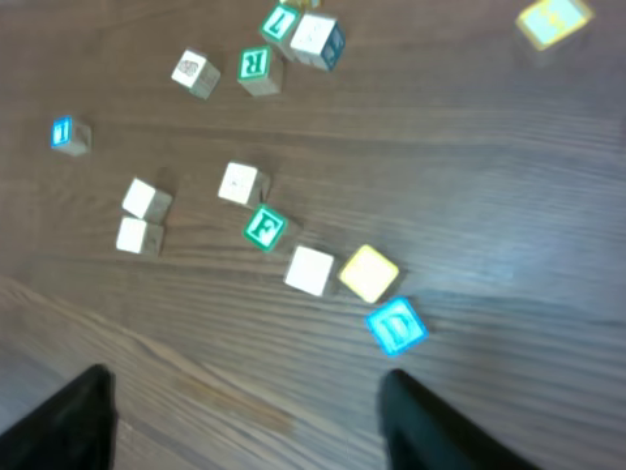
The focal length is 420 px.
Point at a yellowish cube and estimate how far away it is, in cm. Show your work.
Location: (368, 274)
Edges: (349, 259), (386, 287)
Apparent size = sqrt((386 - 349)**2 + (287 - 259)**2) = 46 px
Physical size ~ 3.2 cm
Depth = focal length * physical size / apparent size = 420 * 3.2 / 46 = 29.2 cm
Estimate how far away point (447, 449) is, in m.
0.06
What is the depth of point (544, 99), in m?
0.29
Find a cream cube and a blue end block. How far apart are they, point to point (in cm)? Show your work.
Cream cube: pixel (197, 73), depth ~ 39.8 cm
Blue end block: pixel (397, 327), depth ~ 27.7 cm
Difference in the image plane ~ 25.9 cm
Depth difference = 39.8 - 27.7 = 12.1 cm
Total distance = sqrt(difference in the image plane**2 + depth difference**2) = sqrt(25.9**2 + 12.1**2) = 28.6 cm
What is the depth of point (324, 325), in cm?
32.9
